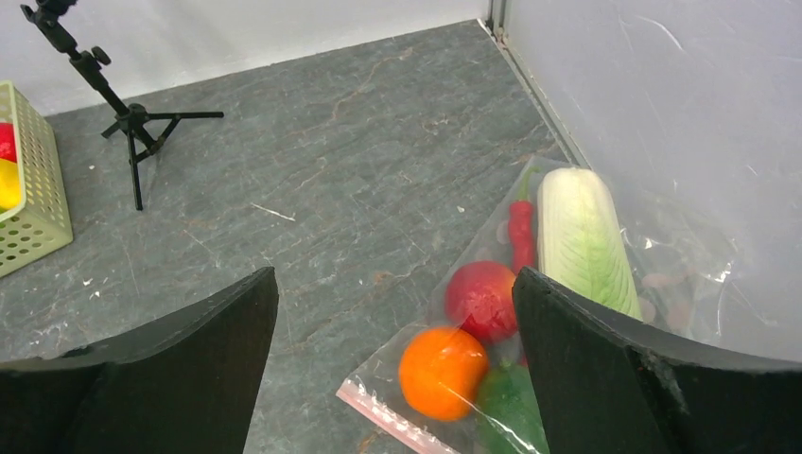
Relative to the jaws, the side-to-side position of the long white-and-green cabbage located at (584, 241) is 6.5 in to the right.
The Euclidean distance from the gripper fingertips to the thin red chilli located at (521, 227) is 11.7 in.
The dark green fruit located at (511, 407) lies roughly 7.5 in from the fingertips.
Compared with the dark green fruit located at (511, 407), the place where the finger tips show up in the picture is higher.
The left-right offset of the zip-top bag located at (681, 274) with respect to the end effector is 10.9 in to the right.
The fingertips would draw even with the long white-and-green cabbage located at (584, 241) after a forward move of 5.4 in.
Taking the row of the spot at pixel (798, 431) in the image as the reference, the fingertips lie above it.
